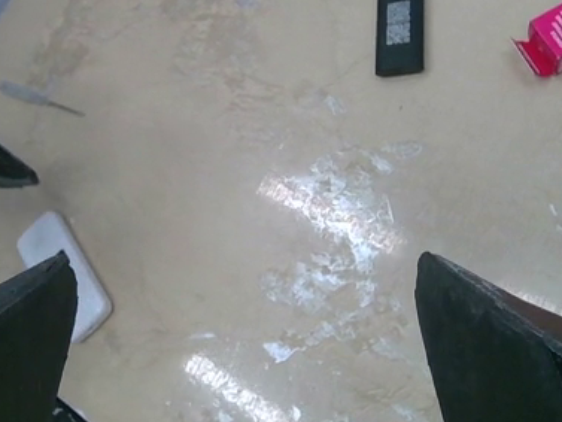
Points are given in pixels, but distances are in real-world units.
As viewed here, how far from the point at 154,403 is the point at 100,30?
0.408m

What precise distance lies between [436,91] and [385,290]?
16.4 centimetres

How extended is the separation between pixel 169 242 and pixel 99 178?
115mm

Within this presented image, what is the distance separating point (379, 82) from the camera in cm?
49.7

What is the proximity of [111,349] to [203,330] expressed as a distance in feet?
0.311

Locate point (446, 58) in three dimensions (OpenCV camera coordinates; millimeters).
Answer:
(134, -124, 481)

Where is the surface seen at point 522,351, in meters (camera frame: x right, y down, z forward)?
(0.037, 0.022, 0.093)

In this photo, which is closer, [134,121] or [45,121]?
[134,121]

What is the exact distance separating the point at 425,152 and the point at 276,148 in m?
0.128

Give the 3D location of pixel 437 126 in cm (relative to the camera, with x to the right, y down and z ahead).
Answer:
(12.3, -6.7, 46.8)

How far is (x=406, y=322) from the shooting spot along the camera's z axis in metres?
0.433

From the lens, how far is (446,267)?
0.132m

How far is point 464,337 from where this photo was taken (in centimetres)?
11.7

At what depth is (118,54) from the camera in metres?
0.622

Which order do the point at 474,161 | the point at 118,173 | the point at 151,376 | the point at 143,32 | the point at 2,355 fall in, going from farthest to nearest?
the point at 143,32, the point at 118,173, the point at 151,376, the point at 474,161, the point at 2,355

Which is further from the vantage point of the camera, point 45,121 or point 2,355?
point 45,121

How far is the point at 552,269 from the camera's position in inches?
16.08

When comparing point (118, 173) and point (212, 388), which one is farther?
point (118, 173)

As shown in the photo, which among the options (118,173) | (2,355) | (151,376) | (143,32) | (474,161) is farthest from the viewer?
(143,32)

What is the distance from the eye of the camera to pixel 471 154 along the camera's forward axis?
17.76 inches

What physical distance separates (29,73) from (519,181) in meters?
0.543

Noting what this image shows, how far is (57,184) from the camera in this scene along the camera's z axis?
1.974ft

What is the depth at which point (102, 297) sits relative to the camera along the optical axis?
536 mm
